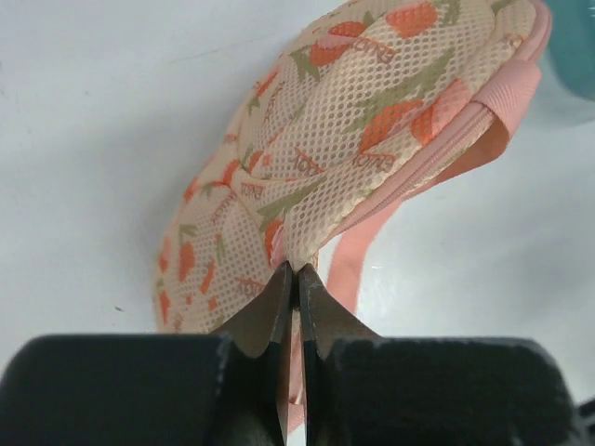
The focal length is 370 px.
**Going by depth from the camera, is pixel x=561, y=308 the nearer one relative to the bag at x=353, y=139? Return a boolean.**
False

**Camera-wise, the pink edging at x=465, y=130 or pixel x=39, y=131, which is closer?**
The pink edging at x=465, y=130.

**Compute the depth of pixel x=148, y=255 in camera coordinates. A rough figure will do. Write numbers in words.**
Thirty centimetres.

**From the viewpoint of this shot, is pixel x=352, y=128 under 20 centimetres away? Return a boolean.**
True

